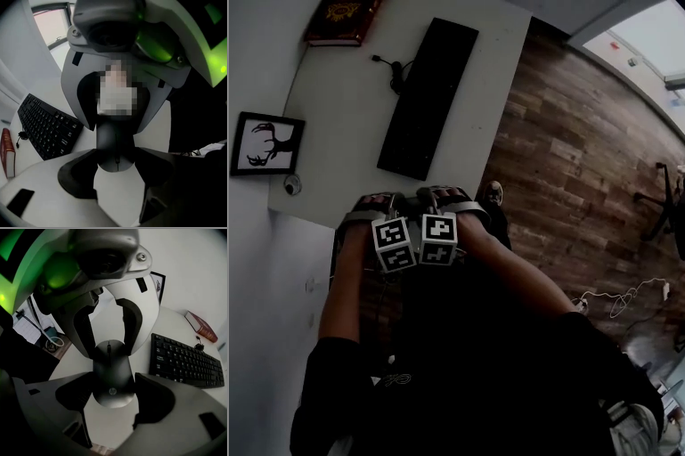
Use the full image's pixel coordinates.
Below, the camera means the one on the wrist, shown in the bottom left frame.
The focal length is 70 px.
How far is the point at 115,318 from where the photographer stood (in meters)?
0.24

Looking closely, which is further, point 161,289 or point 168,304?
point 168,304

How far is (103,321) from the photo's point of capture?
0.23 metres

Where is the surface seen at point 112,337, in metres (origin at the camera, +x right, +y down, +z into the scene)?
(-0.004, -0.014, 0.182)

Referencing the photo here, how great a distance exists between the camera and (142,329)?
0.287 ft

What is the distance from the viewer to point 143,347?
16.4 cm

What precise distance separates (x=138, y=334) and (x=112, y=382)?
0.237 ft

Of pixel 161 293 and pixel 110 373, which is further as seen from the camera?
pixel 161 293

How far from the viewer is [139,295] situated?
59 mm

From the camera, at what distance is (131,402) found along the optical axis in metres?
0.09

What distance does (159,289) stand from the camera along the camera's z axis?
26.3cm

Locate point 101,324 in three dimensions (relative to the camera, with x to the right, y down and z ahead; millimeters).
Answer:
(-39, -60, 217)

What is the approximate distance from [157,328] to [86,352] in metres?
0.24

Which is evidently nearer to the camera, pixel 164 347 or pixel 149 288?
pixel 149 288

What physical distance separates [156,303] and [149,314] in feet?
0.05

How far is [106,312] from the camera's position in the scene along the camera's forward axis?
0.27 metres

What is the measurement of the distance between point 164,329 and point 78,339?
273 mm
